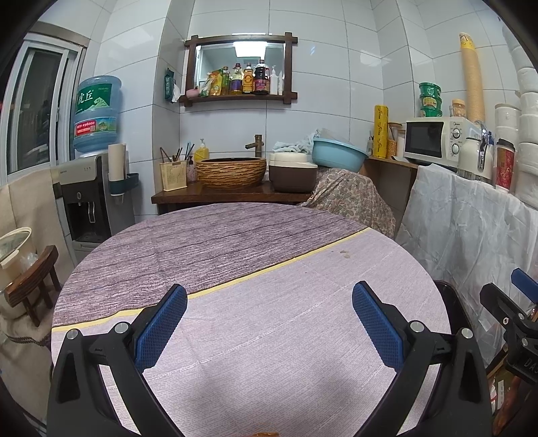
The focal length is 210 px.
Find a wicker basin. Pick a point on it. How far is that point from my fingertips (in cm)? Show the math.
Where the fingertips would meet: at (270, 278), depth ≈ 13.1 cm
Wicker basin: at (232, 171), depth ≈ 93.5 cm
Forward = object depth - fingertip depth = 93.5 - 13.1 = 80.4 cm
Right of the fingertips ≈ -17.8 cm
Down from the fingertips ≈ -28.2 cm
Total distance = √(forward² + right² + down²) = √(80.4² + (-17.8)² + (-28.2)²) = 87.0 cm
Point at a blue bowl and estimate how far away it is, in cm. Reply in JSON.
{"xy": [338, 153], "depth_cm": 97.8}
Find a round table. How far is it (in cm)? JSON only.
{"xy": [235, 242], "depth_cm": 46.5}
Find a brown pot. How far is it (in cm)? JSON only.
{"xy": [292, 175], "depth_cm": 90.2}
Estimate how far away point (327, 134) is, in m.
0.98
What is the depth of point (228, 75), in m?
1.05
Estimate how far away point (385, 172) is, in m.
1.29
